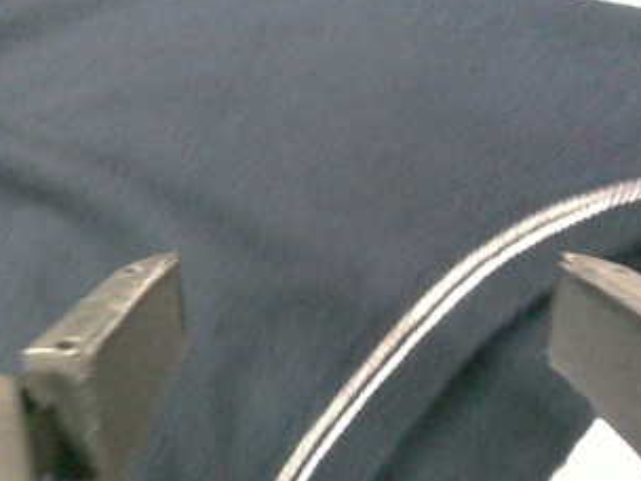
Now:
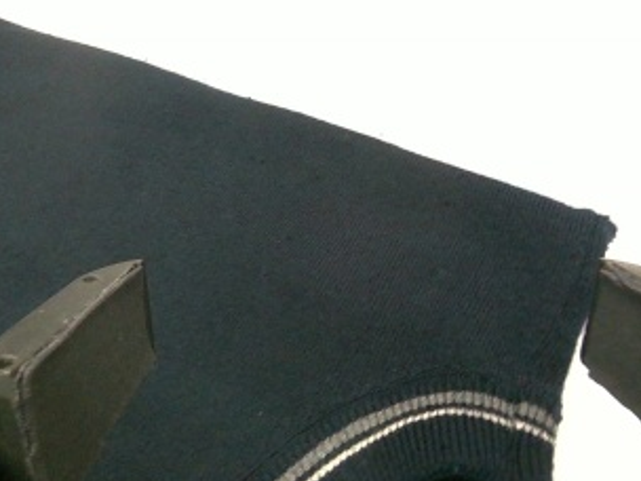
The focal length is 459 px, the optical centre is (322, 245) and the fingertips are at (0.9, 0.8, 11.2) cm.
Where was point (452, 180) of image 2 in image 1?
out of view
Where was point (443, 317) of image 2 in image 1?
[638, 132]
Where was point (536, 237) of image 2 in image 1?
out of view
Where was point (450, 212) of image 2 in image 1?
out of view
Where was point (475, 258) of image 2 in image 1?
out of view
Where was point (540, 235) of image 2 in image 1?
out of view
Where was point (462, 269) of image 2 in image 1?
out of view
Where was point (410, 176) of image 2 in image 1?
[597, 16]
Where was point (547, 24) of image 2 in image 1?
out of view
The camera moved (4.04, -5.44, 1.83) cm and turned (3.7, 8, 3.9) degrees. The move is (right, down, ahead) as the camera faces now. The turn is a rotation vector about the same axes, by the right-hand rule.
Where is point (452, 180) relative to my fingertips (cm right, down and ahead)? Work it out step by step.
Same point in image 1: out of view, so can't triangulate
Estimated depth ≈ 18.0 cm
Right of the camera = (x − centre x) × depth / focal length = (452 − 322) × 18.0 / 459 = 5.1 cm
Down from the camera = (y − centre y) × depth / focal length = (180 − 245) × 18.0 / 459 = -2.5 cm
Offset = (right, down, depth) − fingertips = (5.1, -2.5, 18.0) − (0.9, 0.8, 11.2) = (4.2, -3.3, 6.8) cm
Between the fingers? no
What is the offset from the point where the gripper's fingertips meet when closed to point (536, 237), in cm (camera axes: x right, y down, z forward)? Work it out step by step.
Same point in image 1: out of view, so can't triangulate
Estimated depth ≈ 16.2 cm
Right of the camera = (x − centre x) × depth / focal length = (536 − 322) × 16.2 / 459 = 7.6 cm
Down from the camera = (y − centre y) × depth / focal length = (237 − 245) × 16.2 / 459 = -0.3 cm
Offset = (right, down, depth) − fingertips = (7.6, -0.3, 16.2) − (0.9, 0.8, 11.2) = (6.7, -1.1, 5.0) cm
Between the fingers? no
